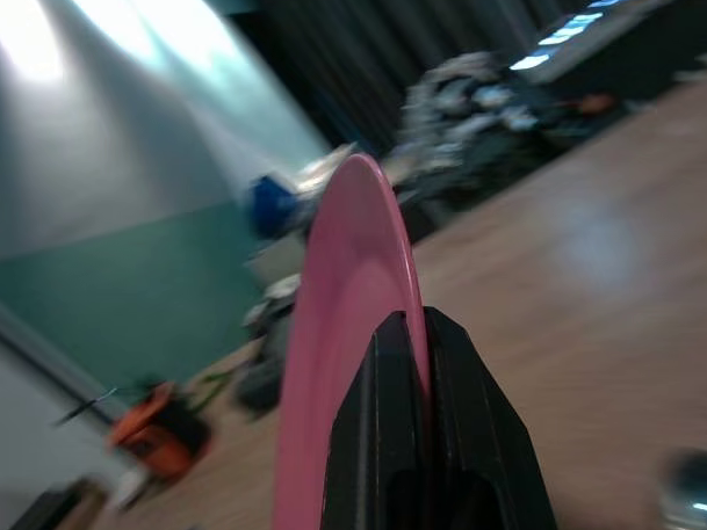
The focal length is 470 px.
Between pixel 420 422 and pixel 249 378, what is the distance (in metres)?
0.56

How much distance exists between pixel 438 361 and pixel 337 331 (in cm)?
13.9

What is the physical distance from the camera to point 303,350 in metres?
0.25

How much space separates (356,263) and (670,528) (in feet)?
0.53

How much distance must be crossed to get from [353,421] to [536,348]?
28.3 cm

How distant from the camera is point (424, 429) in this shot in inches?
2.87

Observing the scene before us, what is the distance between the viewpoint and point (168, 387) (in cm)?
63.8

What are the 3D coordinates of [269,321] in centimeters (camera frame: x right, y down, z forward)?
(-13.3, 9.1, 75.5)

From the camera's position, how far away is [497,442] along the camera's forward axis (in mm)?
68

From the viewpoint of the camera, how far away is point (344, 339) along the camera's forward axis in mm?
208

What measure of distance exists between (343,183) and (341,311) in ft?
0.19

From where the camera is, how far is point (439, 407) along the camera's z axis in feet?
0.24

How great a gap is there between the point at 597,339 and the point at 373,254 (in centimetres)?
19.3

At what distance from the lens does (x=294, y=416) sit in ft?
0.79

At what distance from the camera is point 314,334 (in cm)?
24.1

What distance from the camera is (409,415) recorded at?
0.233 feet

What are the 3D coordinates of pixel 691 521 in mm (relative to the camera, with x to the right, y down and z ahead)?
(129, 98, 178)

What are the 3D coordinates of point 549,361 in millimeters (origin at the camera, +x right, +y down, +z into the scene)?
(128, 63, 305)
